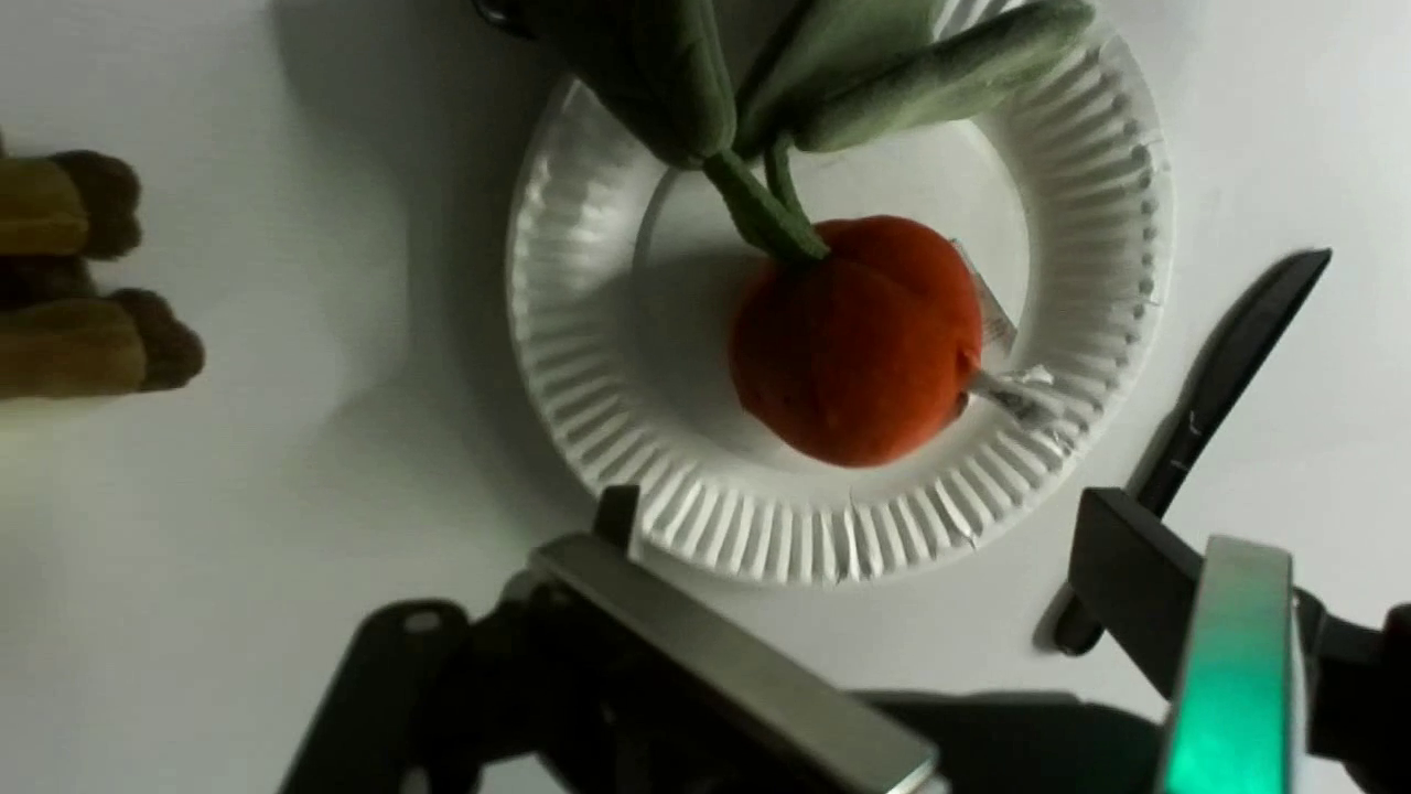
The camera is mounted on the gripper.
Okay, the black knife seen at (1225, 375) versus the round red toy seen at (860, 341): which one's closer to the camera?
The round red toy.
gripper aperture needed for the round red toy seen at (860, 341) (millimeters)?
67mm.
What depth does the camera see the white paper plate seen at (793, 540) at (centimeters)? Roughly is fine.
31cm.
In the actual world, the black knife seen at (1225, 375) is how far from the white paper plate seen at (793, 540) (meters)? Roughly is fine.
0.18m.
